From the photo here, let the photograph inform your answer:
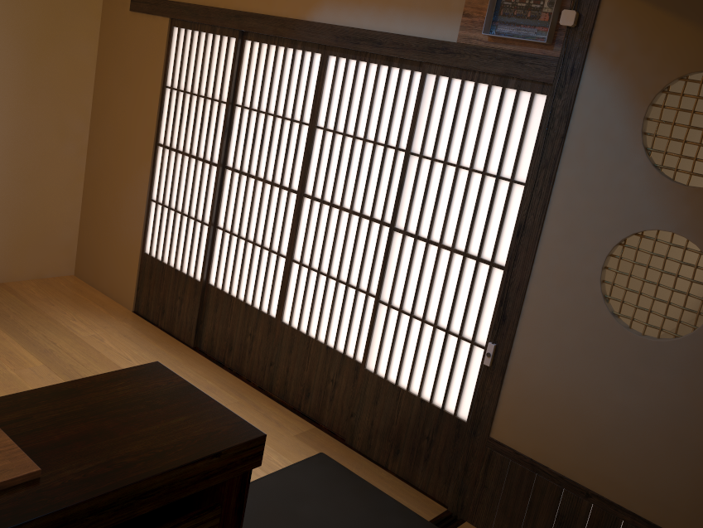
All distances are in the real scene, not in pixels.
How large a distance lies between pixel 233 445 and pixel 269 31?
109 inches

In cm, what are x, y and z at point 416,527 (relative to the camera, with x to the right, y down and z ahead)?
(29, 117, 335)

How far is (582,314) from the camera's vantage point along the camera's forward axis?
9.95 feet

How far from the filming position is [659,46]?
2743mm

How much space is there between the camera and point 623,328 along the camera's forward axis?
294cm

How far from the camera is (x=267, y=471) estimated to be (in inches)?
139

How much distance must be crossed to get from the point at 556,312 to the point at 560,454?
60 centimetres

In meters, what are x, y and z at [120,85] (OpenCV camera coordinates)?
(-1.60, -1.23, 4.96)

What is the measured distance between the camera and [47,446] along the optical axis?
1689 millimetres

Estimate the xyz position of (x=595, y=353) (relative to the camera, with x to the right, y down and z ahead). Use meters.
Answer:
(0.98, 0.36, 3.02)

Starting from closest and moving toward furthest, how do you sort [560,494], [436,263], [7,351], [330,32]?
[560,494] < [436,263] < [330,32] < [7,351]

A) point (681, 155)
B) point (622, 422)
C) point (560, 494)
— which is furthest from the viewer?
point (560, 494)

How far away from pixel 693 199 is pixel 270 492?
2.16 metres

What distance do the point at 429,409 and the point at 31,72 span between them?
343 cm

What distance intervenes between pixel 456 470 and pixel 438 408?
29cm

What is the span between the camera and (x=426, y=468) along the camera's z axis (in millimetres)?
3623

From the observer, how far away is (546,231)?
3098mm

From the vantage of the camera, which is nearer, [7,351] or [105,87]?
[7,351]

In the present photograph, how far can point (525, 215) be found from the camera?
314 cm

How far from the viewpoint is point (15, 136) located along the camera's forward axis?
191 inches

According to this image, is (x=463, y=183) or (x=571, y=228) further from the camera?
(x=463, y=183)

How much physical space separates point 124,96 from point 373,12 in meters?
2.17

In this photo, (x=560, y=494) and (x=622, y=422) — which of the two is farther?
(x=560, y=494)
